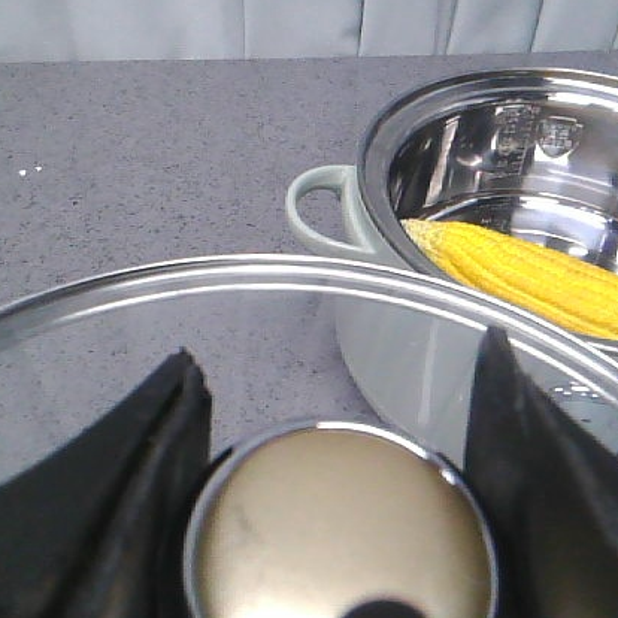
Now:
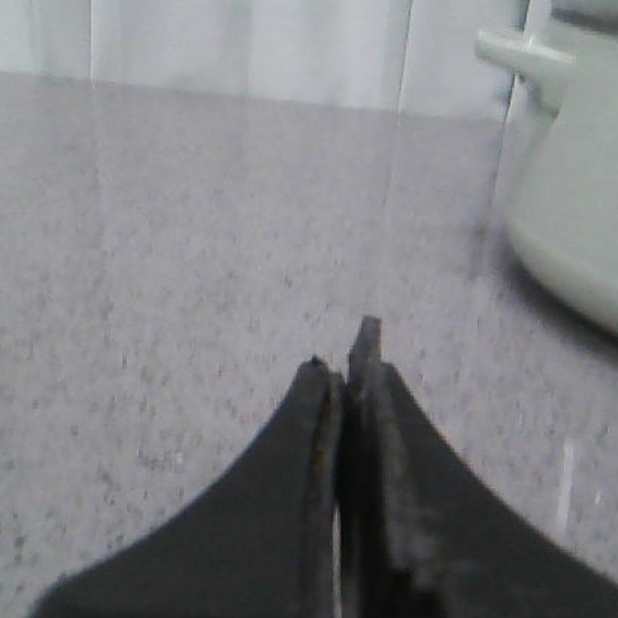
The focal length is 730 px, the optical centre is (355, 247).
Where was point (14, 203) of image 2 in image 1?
out of view
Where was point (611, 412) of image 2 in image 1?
hidden
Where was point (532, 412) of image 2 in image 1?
hidden
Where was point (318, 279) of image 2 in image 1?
hidden
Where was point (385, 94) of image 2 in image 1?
[229, 43]
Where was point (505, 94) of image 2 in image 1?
[354, 29]
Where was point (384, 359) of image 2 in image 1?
hidden
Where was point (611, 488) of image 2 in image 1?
out of view
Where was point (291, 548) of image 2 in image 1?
on the gripper
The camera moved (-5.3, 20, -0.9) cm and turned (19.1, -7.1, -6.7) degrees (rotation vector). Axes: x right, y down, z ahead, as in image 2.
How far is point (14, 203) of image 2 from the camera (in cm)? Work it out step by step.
Match in image 1: out of view, so can't triangulate
Depth by eye ≈ 43.2 cm
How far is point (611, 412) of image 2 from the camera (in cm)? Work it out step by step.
Match in image 1: hidden, so can't triangulate
Depth by eye ≈ 28.6 cm
